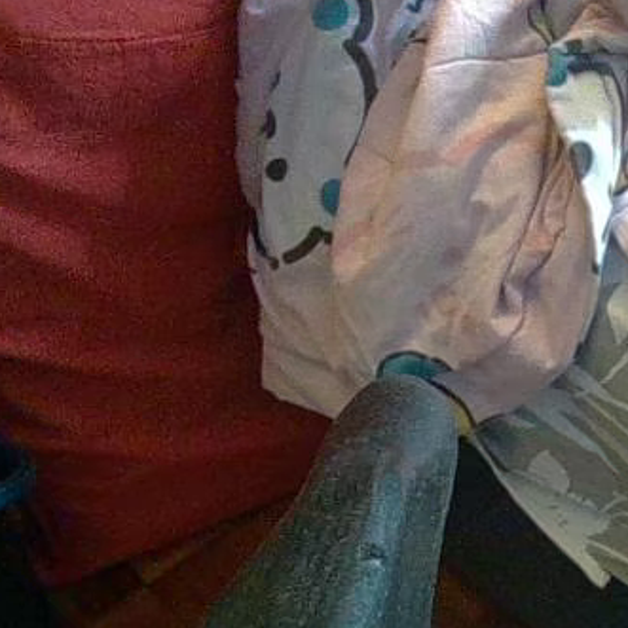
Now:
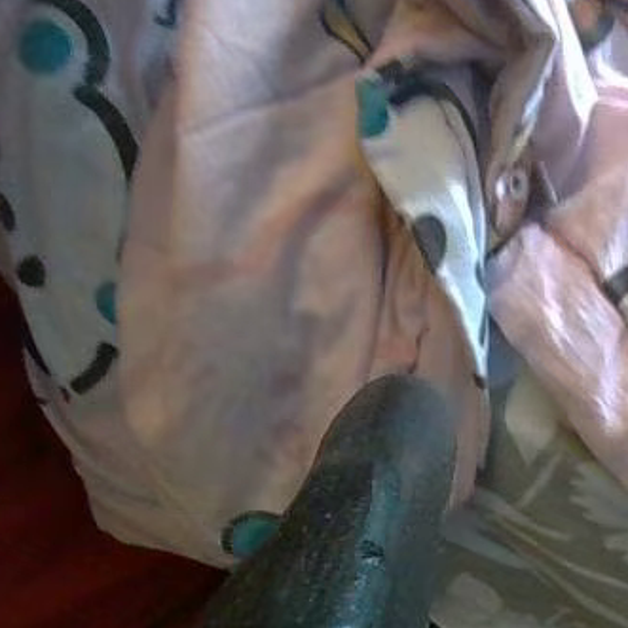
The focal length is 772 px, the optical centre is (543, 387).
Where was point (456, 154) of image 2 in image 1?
[608, 110]
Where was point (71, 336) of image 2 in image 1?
[292, 218]
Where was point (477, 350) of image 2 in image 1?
[598, 244]
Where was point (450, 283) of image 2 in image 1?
[588, 191]
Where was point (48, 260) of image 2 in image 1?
[292, 161]
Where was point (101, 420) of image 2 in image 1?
[296, 287]
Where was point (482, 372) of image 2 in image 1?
[599, 263]
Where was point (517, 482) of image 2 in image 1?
[606, 360]
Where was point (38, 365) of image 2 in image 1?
[257, 245]
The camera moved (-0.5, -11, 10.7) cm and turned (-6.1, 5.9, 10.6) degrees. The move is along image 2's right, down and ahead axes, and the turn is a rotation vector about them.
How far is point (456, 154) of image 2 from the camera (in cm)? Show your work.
Match in image 1: (608, 110)
Lens distortion: small
Corrected for the turn = (608, 110) rotated by (6.1, -5.9, -10.6) degrees = (468, 13)
Disparity in y = 13 - 154 = -141 px
Pixels from centre = 13 - 387 = -374 px
Depth = (focal length * move down - pixels from centre * move ahead) / disparity = (772 * (-11) - (-374) * 10.7) / (-141) = (-8492 - (-4001.8)) / (-141) = -4490.2 / (-141) = 31.8 cm
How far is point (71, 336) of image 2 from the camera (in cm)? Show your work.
Match in image 1: (292, 218)
Lens distortion: small
Corrected for the turn = (292, 218) rotated by (6.1, -5.9, -10.6) degrees = (156, 182)
Disparity in y = 182 - 336 = -154 px
Pixels from centre = 182 - 387 = -205 px
Depth = (focal length * move down - pixels from centre * move ahead) / disparity = (772 * (-11) - (-205) * 10.7) / (-154) = (-8492 - (-2193.5)) / (-154) = -6298.5 / (-154) = 40.9 cm
